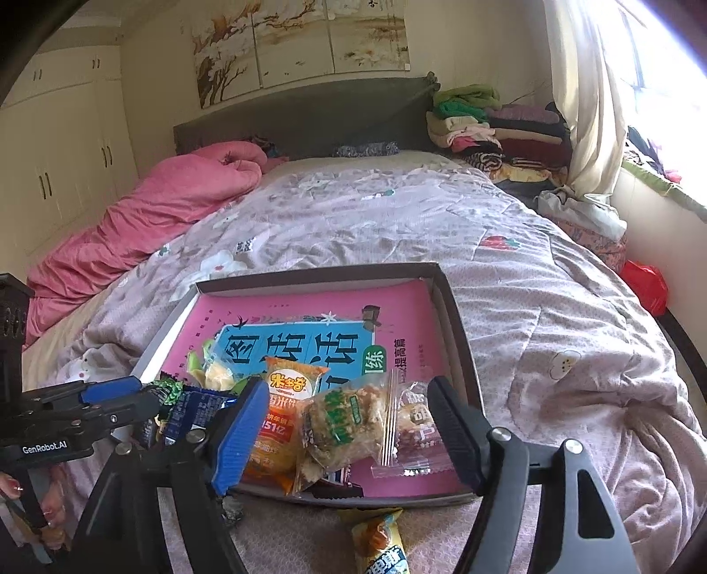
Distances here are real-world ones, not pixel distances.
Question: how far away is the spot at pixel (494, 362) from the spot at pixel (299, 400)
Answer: Around 15.2 centimeters.

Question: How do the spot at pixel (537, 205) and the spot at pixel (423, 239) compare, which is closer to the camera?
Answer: The spot at pixel (423, 239) is nearer the lens.

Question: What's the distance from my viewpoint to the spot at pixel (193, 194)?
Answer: Roughly 64.8 centimeters from the viewpoint.

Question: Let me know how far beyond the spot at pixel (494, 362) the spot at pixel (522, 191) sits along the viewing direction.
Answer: Just about 103.0 centimeters.

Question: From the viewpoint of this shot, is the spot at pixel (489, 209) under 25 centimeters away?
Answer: No.

